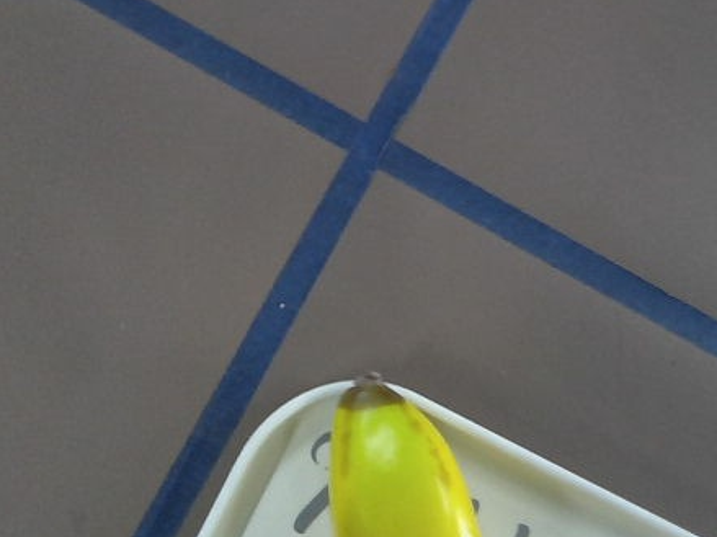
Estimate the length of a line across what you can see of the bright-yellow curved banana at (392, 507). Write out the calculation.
Actual size ≈ 3.2 cm
Edges: (334, 522), (465, 490)
Apparent size = √((465 - 334)² + (522 - 490)²) = 135 px
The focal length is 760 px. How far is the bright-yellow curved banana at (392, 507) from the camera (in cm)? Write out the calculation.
Distance from the camera = focal length × actual size / apparent size = 760 × 3.2 / 135 = 18.0 cm
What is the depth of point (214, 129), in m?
0.214
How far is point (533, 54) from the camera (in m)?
0.226
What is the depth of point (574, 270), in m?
0.223
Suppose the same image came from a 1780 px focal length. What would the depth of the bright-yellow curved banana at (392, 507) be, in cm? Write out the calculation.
Distance from the camera = focal length × actual size / apparent size = 1780 × 3.2 / 135 = 42.2 cm
